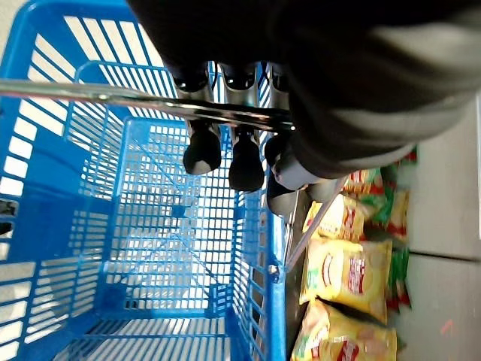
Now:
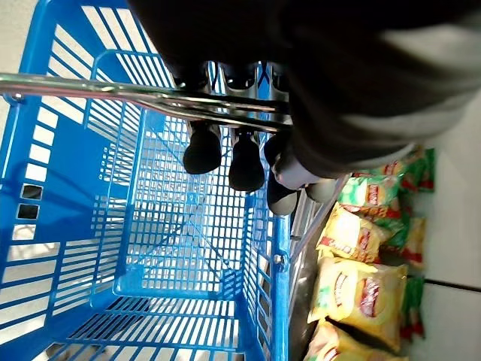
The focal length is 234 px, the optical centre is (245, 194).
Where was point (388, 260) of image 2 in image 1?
[373, 235]
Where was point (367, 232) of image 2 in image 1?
[351, 210]
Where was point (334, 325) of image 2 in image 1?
[325, 303]
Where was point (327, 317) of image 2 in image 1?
[317, 297]
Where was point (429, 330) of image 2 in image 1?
[415, 299]
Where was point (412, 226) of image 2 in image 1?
[395, 200]
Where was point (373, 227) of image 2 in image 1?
[358, 205]
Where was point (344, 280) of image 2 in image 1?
[331, 260]
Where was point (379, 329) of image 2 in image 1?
[367, 305]
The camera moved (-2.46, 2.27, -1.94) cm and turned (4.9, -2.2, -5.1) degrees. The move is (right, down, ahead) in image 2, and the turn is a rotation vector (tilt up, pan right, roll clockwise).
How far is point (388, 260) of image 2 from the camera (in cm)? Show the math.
In image 1: (373, 235)
Lens distortion: small
Without the rotation = (373, 235) rotated by (-4.9, 2.2, 5.1) degrees = (383, 269)
Shift in y = 269 - 260 = 9 px, too small to triangulate
Depth by eye ~ 66.7 cm
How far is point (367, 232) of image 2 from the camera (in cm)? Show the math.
In image 1: (351, 210)
Lens distortion: small
Without the rotation = (351, 210) rotated by (-4.9, 2.2, 5.1) degrees = (360, 241)
Shift in y = 241 - 232 = 9 px, too small to triangulate
Depth by eye ~ 64.9 cm
